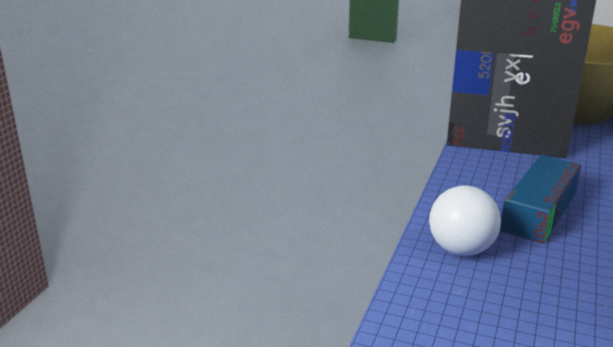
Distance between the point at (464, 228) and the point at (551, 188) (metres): 0.089
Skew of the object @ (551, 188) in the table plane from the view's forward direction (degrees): 33
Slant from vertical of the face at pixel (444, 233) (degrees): 1
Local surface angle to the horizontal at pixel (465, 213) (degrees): 49
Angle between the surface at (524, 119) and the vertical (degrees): 0
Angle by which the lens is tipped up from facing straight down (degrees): 62
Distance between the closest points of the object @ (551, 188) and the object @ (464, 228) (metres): 0.015
